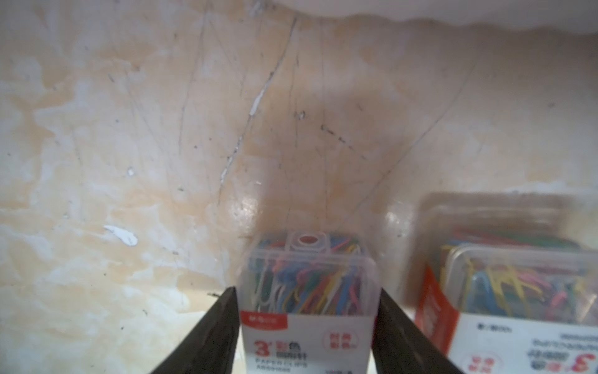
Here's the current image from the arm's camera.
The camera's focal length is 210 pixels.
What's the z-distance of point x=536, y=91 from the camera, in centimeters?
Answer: 7.1 cm
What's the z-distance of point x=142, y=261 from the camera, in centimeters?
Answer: 10.9 cm
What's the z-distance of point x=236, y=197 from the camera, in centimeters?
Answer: 9.3 cm
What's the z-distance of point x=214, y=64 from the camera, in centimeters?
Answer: 7.7 cm
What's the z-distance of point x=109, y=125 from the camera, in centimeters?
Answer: 8.7 cm
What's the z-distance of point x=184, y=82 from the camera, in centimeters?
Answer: 8.0 cm
